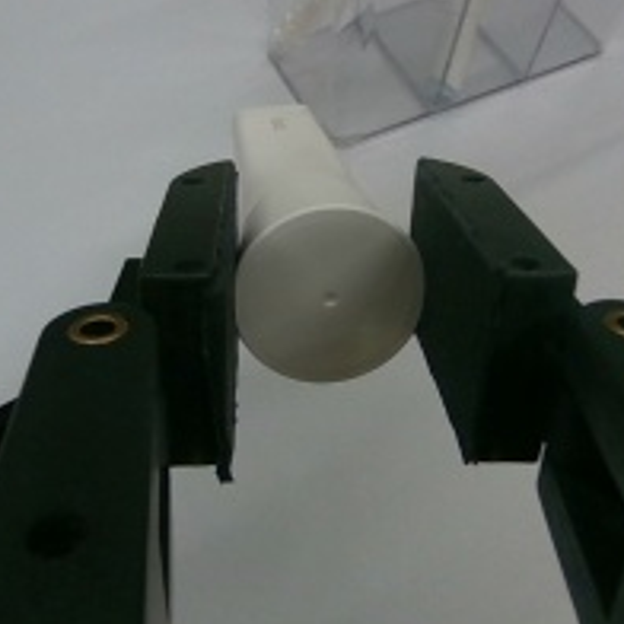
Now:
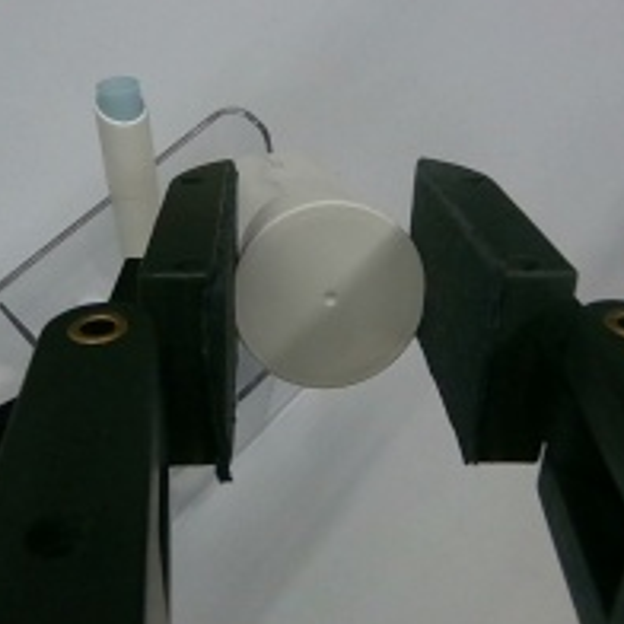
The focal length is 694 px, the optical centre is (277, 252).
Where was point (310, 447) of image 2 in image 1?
[564, 111]
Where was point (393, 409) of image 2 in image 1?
out of view
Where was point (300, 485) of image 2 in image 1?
[549, 133]
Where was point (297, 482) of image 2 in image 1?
[547, 130]
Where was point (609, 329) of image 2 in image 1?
on the gripper
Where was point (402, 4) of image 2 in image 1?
out of view
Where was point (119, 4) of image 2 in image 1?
out of view
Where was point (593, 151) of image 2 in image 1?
out of view
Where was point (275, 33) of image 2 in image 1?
out of view
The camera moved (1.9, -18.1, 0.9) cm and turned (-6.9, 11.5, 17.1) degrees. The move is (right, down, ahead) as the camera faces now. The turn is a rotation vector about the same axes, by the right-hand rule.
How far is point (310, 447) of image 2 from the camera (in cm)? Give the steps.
Match in image 1: (564, 111)
Lens distortion: small
With the camera's turn undone = (564, 111) rotated by (6.9, -11.5, -17.1) degrees = (357, -25)
Shift in y = -25 - 447 = -472 px
Pixels from centre = -25 - 252 = -277 px
Depth = (focal length * move down - pixels from centre * move ahead) / shift = (694 * (-18.1) - (-277) * 0.9) / (-472) = (-12561.4 - (-249.3)) / (-472) = -12312.1 / (-472) = 26.1 cm
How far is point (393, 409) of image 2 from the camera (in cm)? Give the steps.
Match in image 1: out of view, so can't triangulate
Depth by eye: about 26.7 cm
